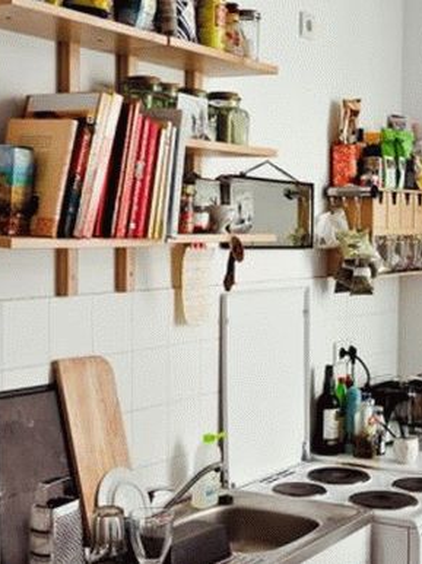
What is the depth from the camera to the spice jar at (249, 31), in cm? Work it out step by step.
Opposite edges: (250, 8), (247, 56)
Real size parallel to the image plane ≈ 13.9 cm
Apparent size = sqrt((250 - 247)^2 + (56 - 8)^2) = 48 px
Focal length ≈ 980 px
Distance from the camera = focal length * real size / apparent size = 980 * 13.9 / 48 = 283.8 cm
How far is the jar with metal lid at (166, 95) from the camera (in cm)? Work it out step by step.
Opposite edges: (153, 95), (178, 95)
Real size parallel to the image plane ≈ 6.3 cm
Apparent size = 178 - 153 = 25 px
Distance from the camera = focal length * real size / apparent size = 980 * 6.3 / 25 = 247.0 cm
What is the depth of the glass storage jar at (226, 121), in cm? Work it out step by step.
Opposite edges: (228, 91), (228, 143)
Real size parallel to the image plane ≈ 14.9 cm
Apparent size = 143 - 91 = 52 px
Distance from the camera = focal length * real size / apparent size = 980 * 14.9 / 52 = 280.8 cm
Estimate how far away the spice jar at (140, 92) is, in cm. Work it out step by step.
Opposite edges: (120, 86), (160, 86)
Real size parallel to the image plane ≈ 10.1 cm
Apparent size = 160 - 120 = 40 px
Distance from the camera = focal length * real size / apparent size = 980 * 10.1 / 40 = 247.4 cm
